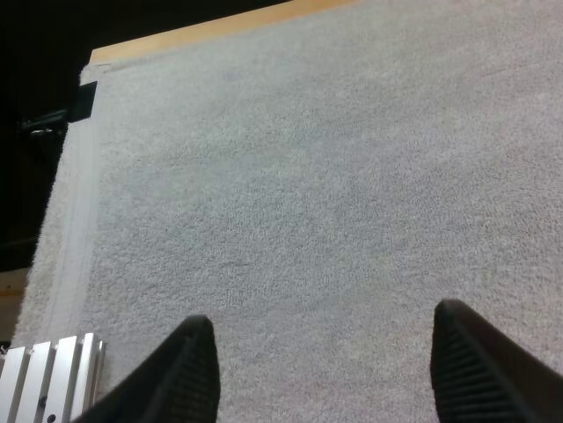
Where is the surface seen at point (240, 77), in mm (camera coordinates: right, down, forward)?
(-61, -169, 637)

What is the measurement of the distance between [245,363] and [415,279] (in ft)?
0.419

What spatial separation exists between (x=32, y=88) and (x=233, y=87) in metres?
0.431

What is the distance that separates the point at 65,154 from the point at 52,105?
0.990 feet

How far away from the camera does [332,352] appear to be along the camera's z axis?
34.6 cm

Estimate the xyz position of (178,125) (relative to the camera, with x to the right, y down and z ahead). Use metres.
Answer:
(-0.129, -0.108, 0.609)

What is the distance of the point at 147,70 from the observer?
72.7cm

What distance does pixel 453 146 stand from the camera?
44.1 cm

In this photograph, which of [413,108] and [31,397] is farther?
[413,108]

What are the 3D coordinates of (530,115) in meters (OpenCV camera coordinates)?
(0.193, -0.086, 0.436)

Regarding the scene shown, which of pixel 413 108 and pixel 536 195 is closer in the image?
pixel 536 195

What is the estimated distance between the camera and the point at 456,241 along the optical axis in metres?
0.375

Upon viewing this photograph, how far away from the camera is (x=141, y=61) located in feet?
2.473

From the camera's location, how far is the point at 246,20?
0.729 m

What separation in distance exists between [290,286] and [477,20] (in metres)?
0.354

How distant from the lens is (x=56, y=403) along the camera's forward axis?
383 millimetres

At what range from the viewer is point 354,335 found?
1.148 feet

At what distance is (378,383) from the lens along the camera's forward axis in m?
0.320

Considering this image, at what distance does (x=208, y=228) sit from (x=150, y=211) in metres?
0.078

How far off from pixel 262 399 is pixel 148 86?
1.590 ft

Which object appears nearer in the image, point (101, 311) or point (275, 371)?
point (275, 371)
